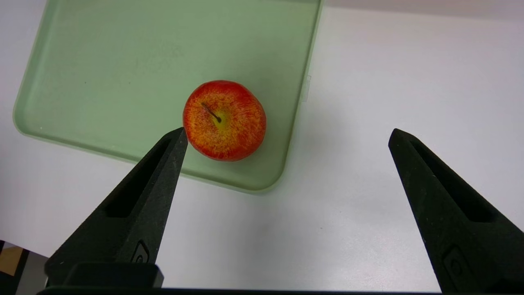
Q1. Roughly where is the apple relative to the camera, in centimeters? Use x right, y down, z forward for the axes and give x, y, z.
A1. (-3.6, -3.1, 24.0)

